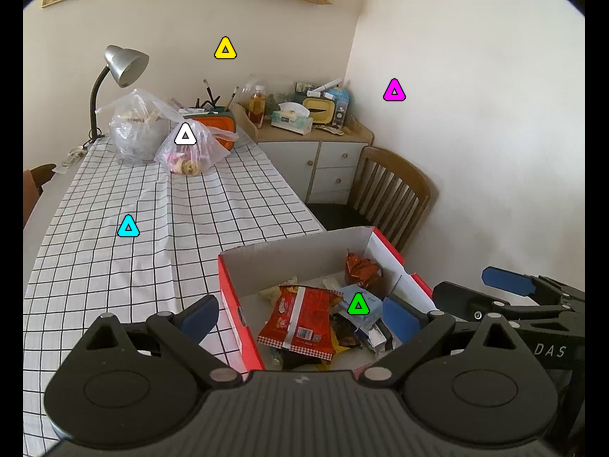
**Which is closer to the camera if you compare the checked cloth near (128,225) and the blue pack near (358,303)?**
The blue pack.

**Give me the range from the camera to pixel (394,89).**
~1.021 m.

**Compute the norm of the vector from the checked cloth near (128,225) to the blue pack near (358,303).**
~0.504 m.

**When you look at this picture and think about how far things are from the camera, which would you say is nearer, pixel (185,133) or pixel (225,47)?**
Pixel (185,133).

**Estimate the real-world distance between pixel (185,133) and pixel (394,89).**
~0.919 m.

